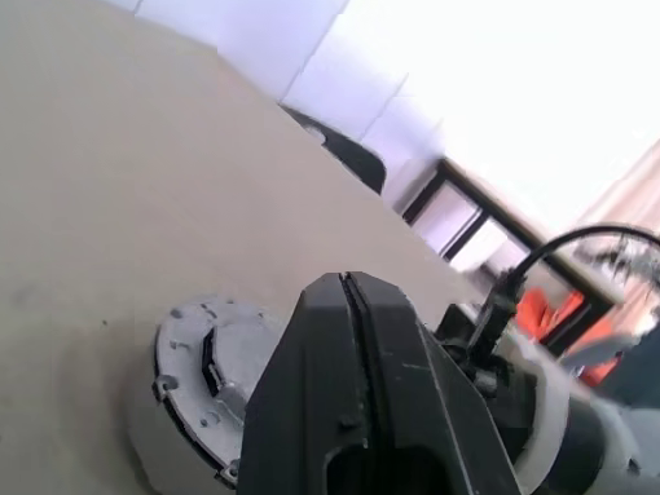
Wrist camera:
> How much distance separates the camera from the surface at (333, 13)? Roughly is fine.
The surface at (333, 13) sits about 83 centimetres away.
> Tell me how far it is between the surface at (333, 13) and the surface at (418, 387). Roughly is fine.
86 centimetres
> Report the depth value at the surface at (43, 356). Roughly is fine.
18 centimetres or so.
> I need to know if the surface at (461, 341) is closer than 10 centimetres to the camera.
no
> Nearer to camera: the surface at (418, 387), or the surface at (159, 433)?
That would be the surface at (418, 387).
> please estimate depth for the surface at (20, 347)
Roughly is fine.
Its depth is about 17 centimetres.
